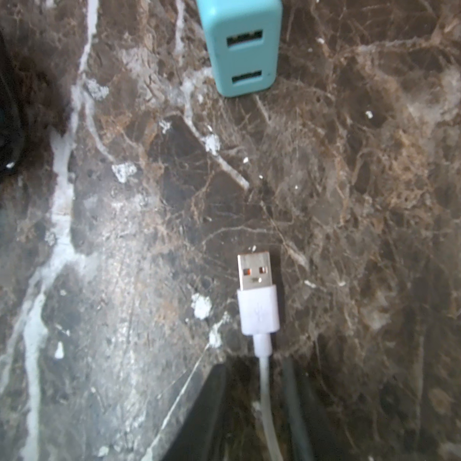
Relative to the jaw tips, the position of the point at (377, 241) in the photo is higher.
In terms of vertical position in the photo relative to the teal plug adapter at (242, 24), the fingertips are further down.
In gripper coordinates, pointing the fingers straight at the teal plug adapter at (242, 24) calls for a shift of 0.2 inches left and 4.2 inches up.
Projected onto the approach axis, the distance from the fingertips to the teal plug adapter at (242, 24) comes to 1.6 inches.
